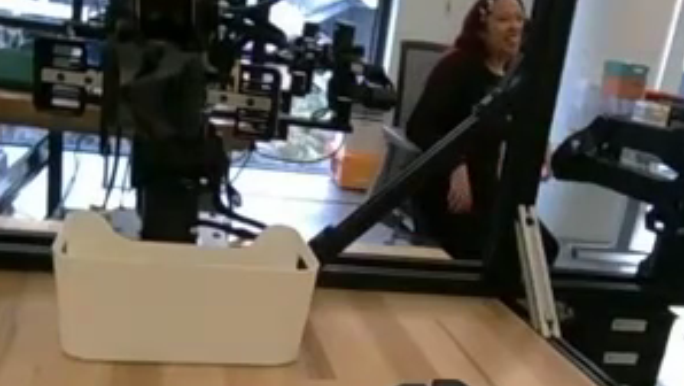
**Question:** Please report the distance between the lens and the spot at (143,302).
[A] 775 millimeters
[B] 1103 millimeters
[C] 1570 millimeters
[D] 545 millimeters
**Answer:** [D] 545 millimeters

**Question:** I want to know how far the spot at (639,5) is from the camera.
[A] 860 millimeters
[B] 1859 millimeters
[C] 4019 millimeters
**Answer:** [C] 4019 millimeters

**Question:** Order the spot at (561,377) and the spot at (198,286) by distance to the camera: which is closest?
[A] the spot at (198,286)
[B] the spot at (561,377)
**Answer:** [A] the spot at (198,286)

